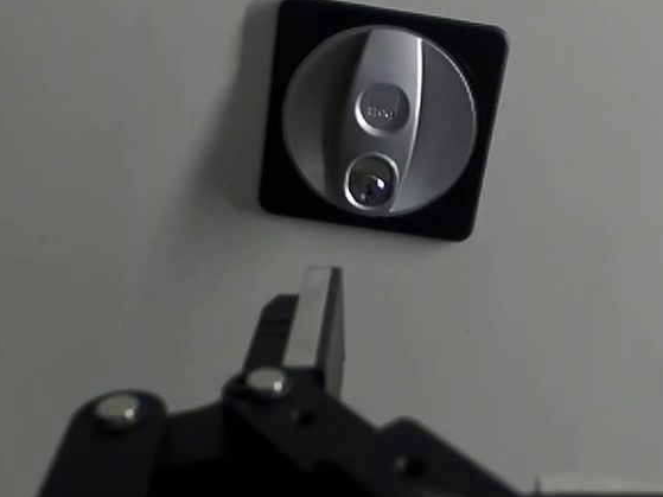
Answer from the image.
Q1. Compute the norm of the vector from the grey cabinet door at column 10, row 126 to the round silver turn latch at column 378, row 114. Use inches. Reply in plain English.
A1. Approximately 6 in.

Q2. i need the depth for the grey cabinet door at column 10, row 126
Use inches. Reply in plain English.
A2. That's 14 in.

Q3. Give me the range from the camera to point column 365, row 209. Use inches. Reply in plain English.
A3. That's 13 in.

Q4. I want to know how far point column 141, row 301 is from the camera. Use inches. Reply in plain English.
A4. The camera is 14 in from point column 141, row 301.

Q5. Compute the depth of the round silver turn latch at column 378, row 114 in camera coordinates. Use inches. Reply in plain English.
A5. The round silver turn latch at column 378, row 114 sits about 13 in away.

Q6. What's the camera depth reading for point column 582, row 332? Use inches. Reply in plain English.
A6. It's roughly 14 in from the lens.

